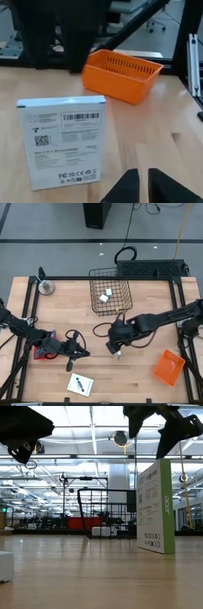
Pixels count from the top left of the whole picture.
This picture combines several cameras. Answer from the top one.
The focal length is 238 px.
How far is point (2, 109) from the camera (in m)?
0.405
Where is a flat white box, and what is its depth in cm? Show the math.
Location: (63, 141)
Edge pixels: (24, 144), (104, 140)
Span in pixels = √((104 − 24)² + (144 − 140)²) = 80 px
Physical span ≈ 8.4 cm
Depth = focal length × physical span ÷ span in pixels = 238 × 8.4 ÷ 80 = 25.0 cm
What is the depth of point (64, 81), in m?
0.518
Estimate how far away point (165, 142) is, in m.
0.383
